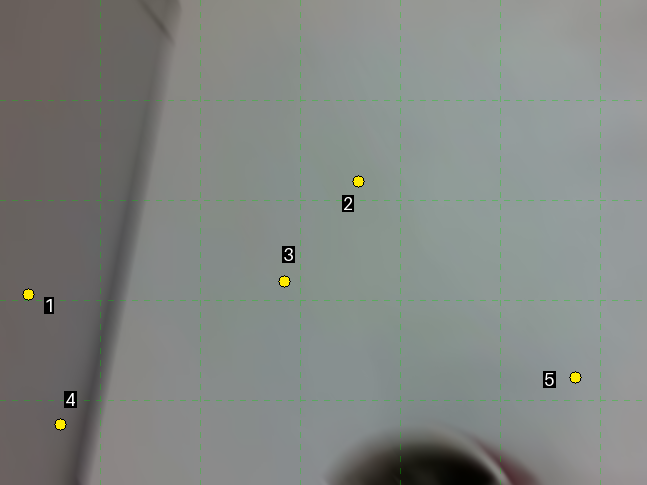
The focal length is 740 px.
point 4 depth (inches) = 16
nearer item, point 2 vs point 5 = point 5
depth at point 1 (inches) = 16
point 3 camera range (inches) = 16
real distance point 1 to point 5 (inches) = 11
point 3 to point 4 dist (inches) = 6
